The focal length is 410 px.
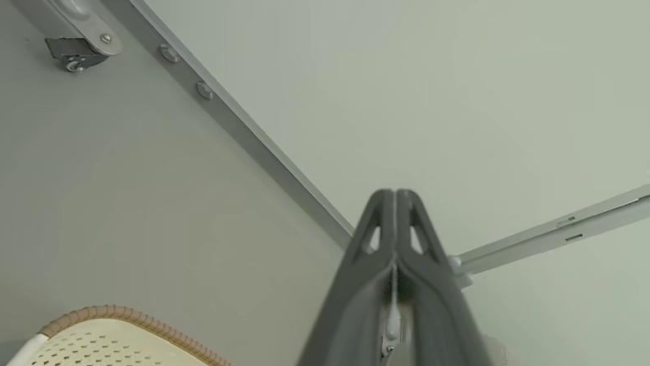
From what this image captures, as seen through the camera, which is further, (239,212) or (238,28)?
(239,212)

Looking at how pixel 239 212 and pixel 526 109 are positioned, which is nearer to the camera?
pixel 526 109

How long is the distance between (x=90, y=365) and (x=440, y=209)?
0.606 meters

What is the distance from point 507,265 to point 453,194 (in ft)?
0.775

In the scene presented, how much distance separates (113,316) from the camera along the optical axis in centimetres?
36.7

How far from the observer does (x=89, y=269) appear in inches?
20.51

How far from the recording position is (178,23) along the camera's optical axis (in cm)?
67.2

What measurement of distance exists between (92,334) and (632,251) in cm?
91.7

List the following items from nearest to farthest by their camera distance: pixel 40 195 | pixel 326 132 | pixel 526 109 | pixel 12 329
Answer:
pixel 12 329, pixel 40 195, pixel 526 109, pixel 326 132

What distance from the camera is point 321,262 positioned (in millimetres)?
863

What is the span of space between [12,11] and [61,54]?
3.78 inches

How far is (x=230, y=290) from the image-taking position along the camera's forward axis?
0.661 meters

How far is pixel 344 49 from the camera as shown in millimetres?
638

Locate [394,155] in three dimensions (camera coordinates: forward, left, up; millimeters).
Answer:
(739, -129, 51)

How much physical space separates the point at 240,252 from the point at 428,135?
0.380 meters

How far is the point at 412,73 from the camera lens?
0.638m

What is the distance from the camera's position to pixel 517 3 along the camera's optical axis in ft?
1.774

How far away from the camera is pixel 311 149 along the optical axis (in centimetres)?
77.1

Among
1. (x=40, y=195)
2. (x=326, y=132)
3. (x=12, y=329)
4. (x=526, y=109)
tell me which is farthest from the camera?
(x=326, y=132)

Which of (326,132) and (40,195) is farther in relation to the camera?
(326,132)

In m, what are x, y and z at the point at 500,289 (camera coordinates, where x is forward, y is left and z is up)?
(0.901, -0.409, -0.249)

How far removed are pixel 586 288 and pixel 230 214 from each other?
78.2 centimetres

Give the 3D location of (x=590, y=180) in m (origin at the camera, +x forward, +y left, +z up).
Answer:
(0.687, -0.489, 0.005)
